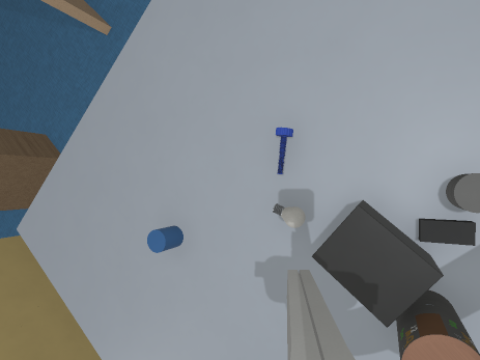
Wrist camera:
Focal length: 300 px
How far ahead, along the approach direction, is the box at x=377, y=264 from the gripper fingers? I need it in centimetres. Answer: 13.6 cm
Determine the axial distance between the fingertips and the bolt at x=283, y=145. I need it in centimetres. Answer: 27.1 cm
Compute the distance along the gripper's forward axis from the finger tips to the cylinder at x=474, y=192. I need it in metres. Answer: 0.157 m
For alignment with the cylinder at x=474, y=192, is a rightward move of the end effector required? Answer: Yes
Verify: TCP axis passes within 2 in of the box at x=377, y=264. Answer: No
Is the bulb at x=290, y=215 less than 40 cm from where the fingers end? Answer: Yes
